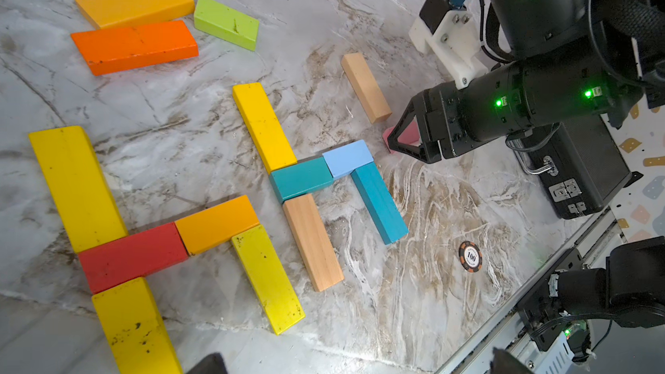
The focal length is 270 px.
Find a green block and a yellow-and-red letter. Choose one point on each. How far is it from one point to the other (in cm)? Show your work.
Green block: at (226, 21), depth ≈ 28.5 cm
Yellow-and-red letter: at (132, 255), depth ≈ 19.8 cm
Difference across the image ≈ 22.3 cm
Depth difference = 28.5 - 19.8 = 8.7 cm
Straight-line distance = sqrt(difference across the image^2 + depth difference^2) = sqrt(22.3^2 + 8.7^2) = 23.9 cm
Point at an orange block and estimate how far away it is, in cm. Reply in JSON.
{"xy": [134, 47], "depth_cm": 24.0}
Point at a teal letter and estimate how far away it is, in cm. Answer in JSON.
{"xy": [300, 179], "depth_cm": 27.3}
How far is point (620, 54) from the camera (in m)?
0.173
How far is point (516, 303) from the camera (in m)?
0.384
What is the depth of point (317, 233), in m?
0.266
